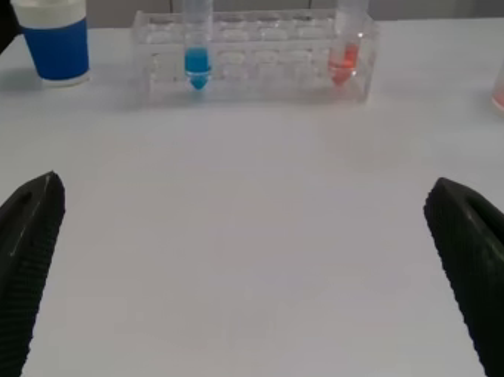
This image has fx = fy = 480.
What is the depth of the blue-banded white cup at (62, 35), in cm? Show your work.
Real size ≈ 6.3 cm
Edge pixels: (26, 37), (86, 34)
Apparent size = sqrt((86 - 26)^2 + (37 - 34)^2) = 60 px
Depth = focal length * real size / apparent size = 480 * 6.3 / 60 = 50.4 cm
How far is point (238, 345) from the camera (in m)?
0.271
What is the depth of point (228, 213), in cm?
36.2
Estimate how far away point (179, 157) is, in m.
0.422
